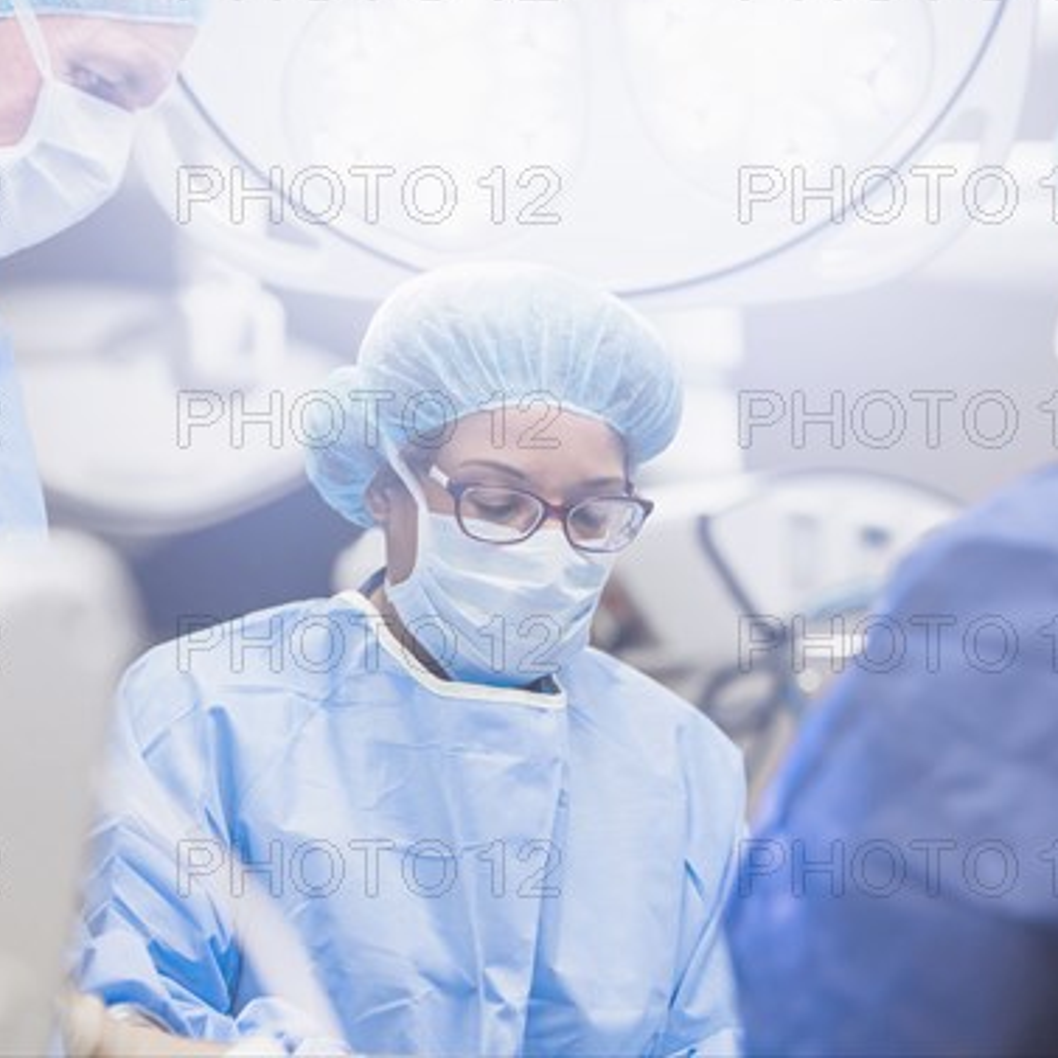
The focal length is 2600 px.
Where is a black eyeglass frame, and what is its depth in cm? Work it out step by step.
Pixel: (543, 512)
Endpoints: (427, 475), (644, 526)
Span in pixels = √((644 − 427)² + (526 − 475)²) = 223 px
Real span ≈ 13.9 cm
Distance from the camera = focal length × real span ÷ span in pixels = 2600 × 13.9 ÷ 223 = 162.1 cm
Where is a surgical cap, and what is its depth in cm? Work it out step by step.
Pixel: (489, 369)
Endpoints: (307, 430), (658, 335)
Span in pixels = √((658 − 307)² + (430 − 335)²) = 364 px
Real span ≈ 23.0 cm
Distance from the camera = focal length × real span ÷ span in pixels = 2600 × 23.0 ÷ 364 = 164.3 cm
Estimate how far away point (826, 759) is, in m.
1.487
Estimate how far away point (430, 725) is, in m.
1.629
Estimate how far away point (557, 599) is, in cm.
163.7
